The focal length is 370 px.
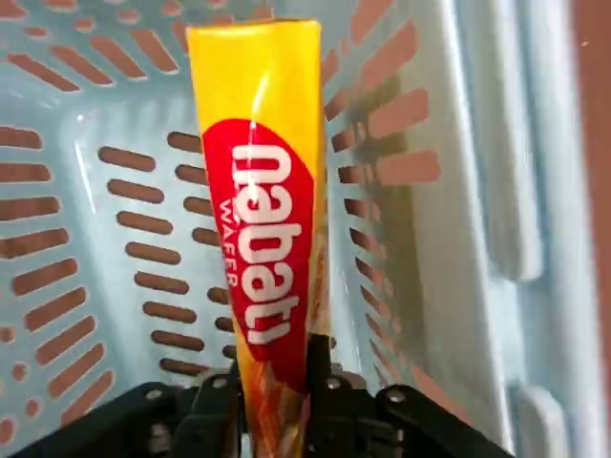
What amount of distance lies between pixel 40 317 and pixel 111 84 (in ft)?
0.454

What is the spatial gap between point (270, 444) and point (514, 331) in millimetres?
78

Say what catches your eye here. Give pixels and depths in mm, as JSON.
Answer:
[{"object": "yellow wafer box", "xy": [255, 218], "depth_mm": 91}]

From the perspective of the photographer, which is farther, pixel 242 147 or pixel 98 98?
pixel 98 98

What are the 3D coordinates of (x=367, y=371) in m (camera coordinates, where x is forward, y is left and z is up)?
(0.273, -0.044, -0.102)

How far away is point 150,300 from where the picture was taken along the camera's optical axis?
260mm

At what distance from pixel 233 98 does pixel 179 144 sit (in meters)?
0.183

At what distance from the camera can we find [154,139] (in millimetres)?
244

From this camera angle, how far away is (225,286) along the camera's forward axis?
10.33 inches

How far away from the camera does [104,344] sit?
242mm

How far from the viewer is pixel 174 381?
0.270m

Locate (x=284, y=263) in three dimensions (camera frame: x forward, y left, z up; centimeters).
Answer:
(9.7, 0.6, -0.8)

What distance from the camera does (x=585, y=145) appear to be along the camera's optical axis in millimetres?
271

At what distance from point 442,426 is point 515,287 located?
0.133 ft

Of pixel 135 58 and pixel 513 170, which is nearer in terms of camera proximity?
pixel 513 170

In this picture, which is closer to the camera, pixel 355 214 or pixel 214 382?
pixel 214 382

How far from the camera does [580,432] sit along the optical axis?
95mm

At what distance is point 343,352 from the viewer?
27.7cm
